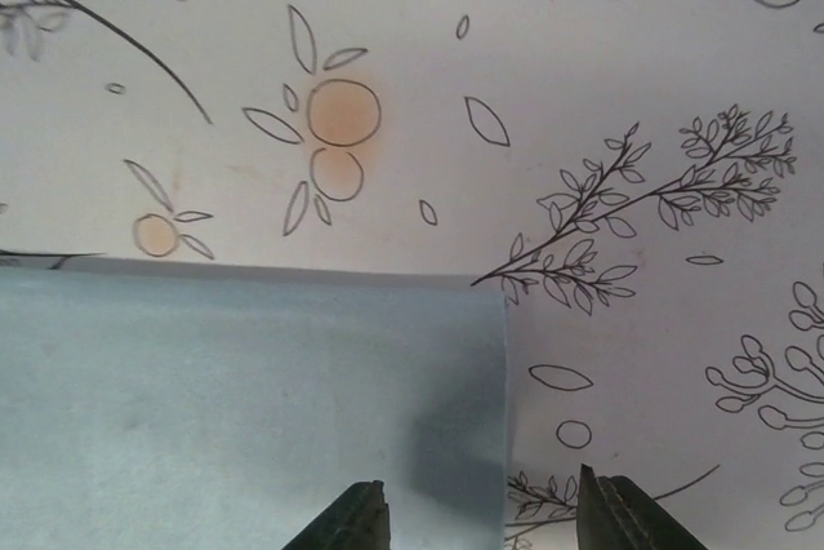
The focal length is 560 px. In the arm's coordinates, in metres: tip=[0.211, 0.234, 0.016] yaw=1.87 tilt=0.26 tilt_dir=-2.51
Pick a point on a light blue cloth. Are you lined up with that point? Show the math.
Light blue cloth: pixel (168, 409)
Going straight down, the gripper lands at: (499, 482)
Error right in the picture ≈ -0.066 m
Error up in the picture ≈ 0.012 m
Picture right, in the arm's axes = (cos(yaw), sin(yaw)) = (cos(1.87), sin(1.87)) = (-0.295, 0.956)
Picture up, in the arm's axes = (-sin(yaw), cos(yaw)) = (-0.956, -0.295)
Move = error right × picture right + error up × picture up = -0.066 × (-0.295, 0.956) + 0.012 × (-0.956, -0.295) = (0.008, -0.067) m
Goal = tip + move = (0.211, 0.234) + (0.008, -0.067) = (0.219, 0.167) m
Distance to move = √(0.008² + (-0.067)²) = 0.067 m
Lined up (within 0.02 m)? 0.067 ≥ 0.02, so no
